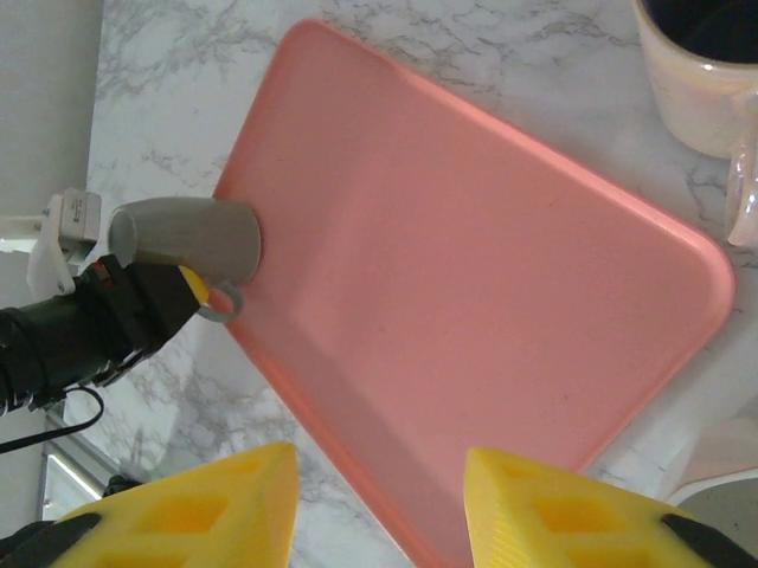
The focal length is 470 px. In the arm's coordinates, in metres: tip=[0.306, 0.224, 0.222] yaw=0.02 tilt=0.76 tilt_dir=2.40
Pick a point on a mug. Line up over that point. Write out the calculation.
Mug: at (190, 233)
Going straight down, the gripper lands at: (591, 372)
Error right in the image: about -0.279 m
Error up in the image: about 0.098 m
Image right, in the arm's axes = (cos(yaw), sin(yaw)) = (cos(0.02), sin(0.02)) = (1.000, 0.020)
Image up, in the arm's axes = (-sin(yaw), cos(yaw)) = (-0.020, 1.000)
Move = error right * image right + error up * image up = -0.279 * (1.000, 0.020) + 0.098 * (-0.020, 1.000) = (-0.281, 0.092) m
New position = tip + move = (0.306, 0.224) + (-0.281, 0.092) = (0.025, 0.316) m
Length of the move = sqrt((-0.281)^2 + 0.092^2) = 0.296 m
Lined up already (within 0.02 m)? 0.296 >= 0.02, so no
